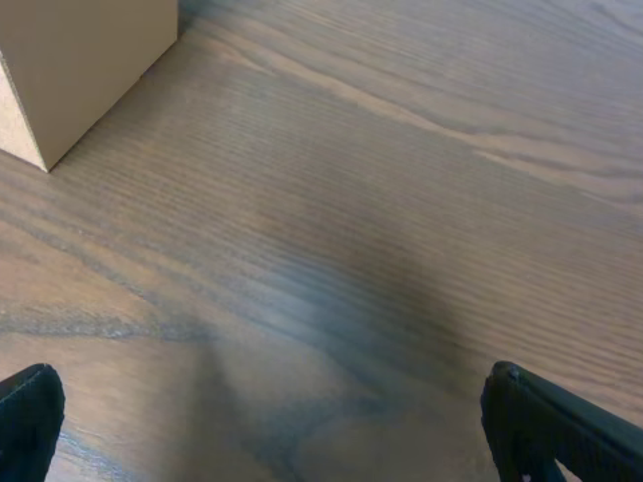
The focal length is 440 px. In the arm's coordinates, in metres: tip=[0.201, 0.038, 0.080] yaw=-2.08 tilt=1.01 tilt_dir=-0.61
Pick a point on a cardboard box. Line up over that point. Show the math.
Cardboard box: at (14, 67)
Going straight down, the gripper lands at: (229, 452)
Gap right in the picture ≈ -0.100 m
Gap up in the picture ≈ 0.128 m
Picture right, in the arm's axes = (cos(yaw), sin(yaw)) = (cos(-2.08), sin(-2.08)) = (-0.487, -0.873)
Picture up, in the arm's axes = (-sin(yaw), cos(yaw)) = (0.873, -0.487)
Move = gap right * picture right + gap up * picture up = -0.100 * (-0.487, -0.873) + 0.128 * (0.873, -0.487) = (0.160, 0.025) m
New position = tip + move = (0.201, 0.038) + (0.160, 0.025) = (0.361, 0.063) m
Distance to move = sqrt(0.160^2 + 0.025^2) = 0.162 m
Lined up to begin with (within 0.02 m)? 0.162 >= 0.02, so no
